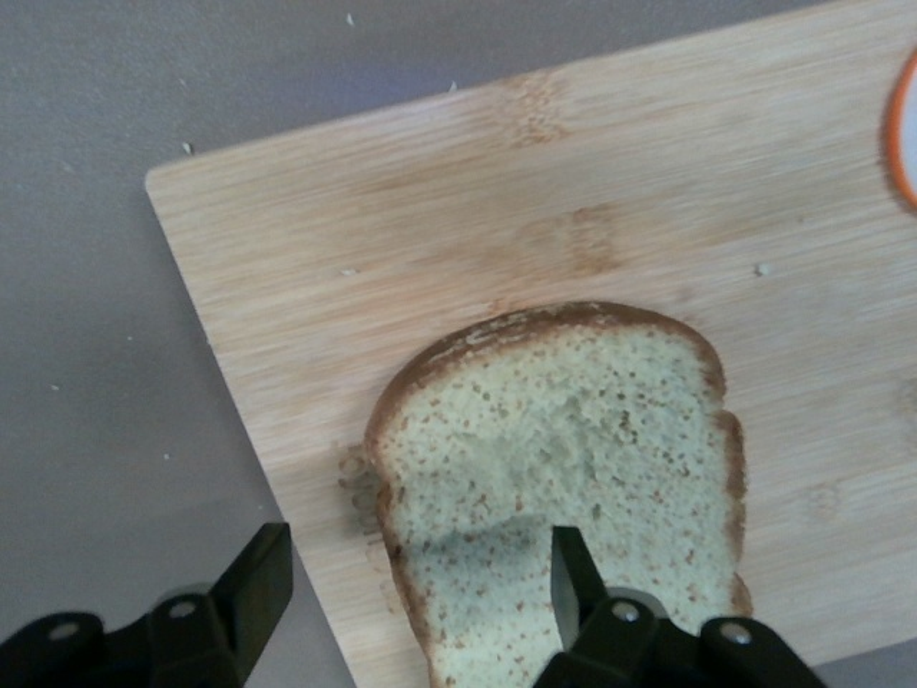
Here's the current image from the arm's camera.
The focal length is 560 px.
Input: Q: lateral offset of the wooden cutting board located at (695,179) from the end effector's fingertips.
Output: right by 7.5 centimeters
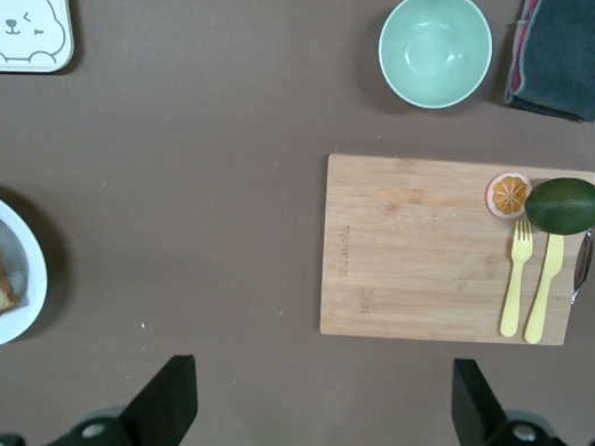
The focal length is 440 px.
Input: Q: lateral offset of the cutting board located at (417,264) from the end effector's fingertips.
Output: right by 9.0 centimeters
